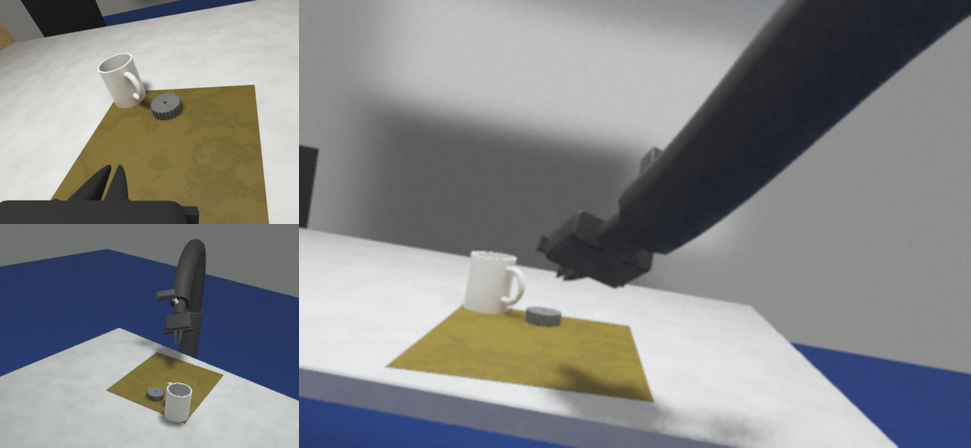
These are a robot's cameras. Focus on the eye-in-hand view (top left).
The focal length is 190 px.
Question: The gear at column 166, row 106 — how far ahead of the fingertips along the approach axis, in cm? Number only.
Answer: 16.8

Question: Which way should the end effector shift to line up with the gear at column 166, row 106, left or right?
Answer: right

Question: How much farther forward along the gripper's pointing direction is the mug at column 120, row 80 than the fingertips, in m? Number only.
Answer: 0.196

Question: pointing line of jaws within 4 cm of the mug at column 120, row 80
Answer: No

